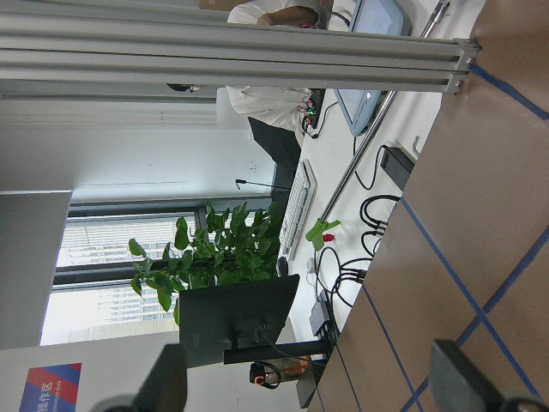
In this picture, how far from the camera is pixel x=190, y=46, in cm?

41.9 cm, roughly.

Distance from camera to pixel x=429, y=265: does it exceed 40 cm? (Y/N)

Y.

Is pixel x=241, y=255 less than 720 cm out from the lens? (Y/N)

Y.

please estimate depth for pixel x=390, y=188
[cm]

Maybe 85.9 cm.

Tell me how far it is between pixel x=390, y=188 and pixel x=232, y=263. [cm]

About 240.5 cm, straight-line.

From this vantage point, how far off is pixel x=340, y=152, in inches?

Close to 43.4 in.

